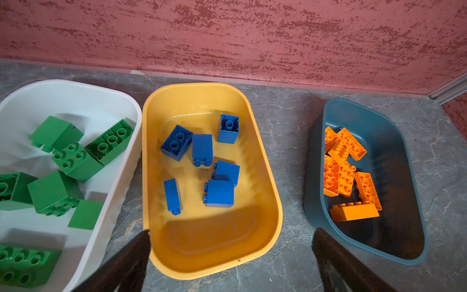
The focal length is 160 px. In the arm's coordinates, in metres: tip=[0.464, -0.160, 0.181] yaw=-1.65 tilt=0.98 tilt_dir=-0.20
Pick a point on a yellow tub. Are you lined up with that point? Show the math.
Yellow tub: at (206, 240)
Going straight down, the gripper lands at: (210, 241)
Error right in the image ≈ -0.005 m
Error up in the image ≈ 0.001 m
Image right, in the arm's axes = (cos(yaw), sin(yaw)) = (cos(-1.65), sin(-1.65)) = (-0.079, -0.997)
Image up, in the arm's axes = (-sin(yaw), cos(yaw)) = (0.997, -0.079)
Move = error right × image right + error up × image up = -0.005 × (-0.079, -0.997) + 0.001 × (0.997, -0.079) = (0.001, 0.005) m
New position = tip + move = (0.464, -0.160) + (0.001, 0.005) = (0.465, -0.155) m
Length of the move = √(0.001² + 0.005²) = 0.005 m
Lined up (within 0.02 m)? 0.005 < 0.02, so yes
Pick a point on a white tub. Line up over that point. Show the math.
White tub: at (93, 106)
Going straight down, the gripper lands at: (210, 241)
Error right in the image ≈ -0.199 m
Error up in the image ≈ 0.177 m
Image right, in the arm's axes = (cos(yaw), sin(yaw)) = (cos(-1.65), sin(-1.65)) = (-0.079, -0.997)
Image up, in the arm's axes = (-sin(yaw), cos(yaw)) = (0.997, -0.079)
Move = error right × image right + error up × image up = -0.199 × (-0.079, -0.997) + 0.177 × (0.997, -0.079) = (0.192, 0.184) m
New position = tip + move = (0.464, -0.160) + (0.192, 0.184) = (0.656, 0.024) m
Length of the move = √(0.192² + 0.184²) = 0.266 m
Lined up before moving (within 0.02 m)? 0.266 ≥ 0.02, so no
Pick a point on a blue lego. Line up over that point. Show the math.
Blue lego: at (175, 145)
Going straight down, the gripper lands at: (210, 241)
Error right in the image ≈ -0.066 m
Error up in the image ≈ 0.131 m
Image right, in the arm's axes = (cos(yaw), sin(yaw)) = (cos(-1.65), sin(-1.65)) = (-0.079, -0.997)
Image up, in the arm's axes = (-sin(yaw), cos(yaw)) = (0.997, -0.079)
Move = error right × image right + error up × image up = -0.066 × (-0.079, -0.997) + 0.131 × (0.997, -0.079) = (0.136, 0.055) m
New position = tip + move = (0.464, -0.160) + (0.136, 0.055) = (0.600, -0.105) m
Length of the move = √(0.136² + 0.055²) = 0.147 m
Lined up before moving (within 0.02 m)? 0.147 ≥ 0.02, so no
